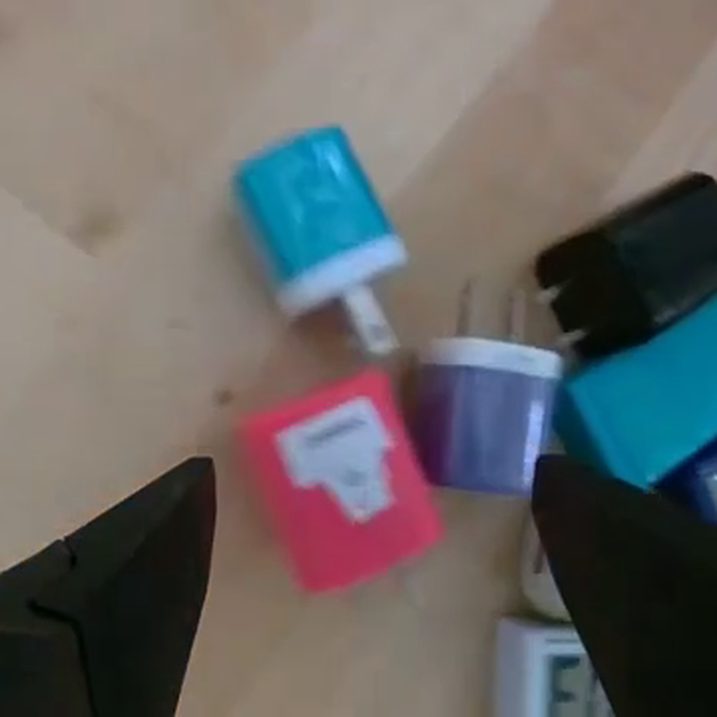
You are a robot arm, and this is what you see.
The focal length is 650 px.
1. Suppose the teal charger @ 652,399 is to be moved into the red charger block @ 345,496's column of the photo. Is the needed shift toward the right?
no
2. Using pixel coordinates with the origin at the top-left corner, does the red charger block @ 345,496 have a larger x value than the teal charger?
no
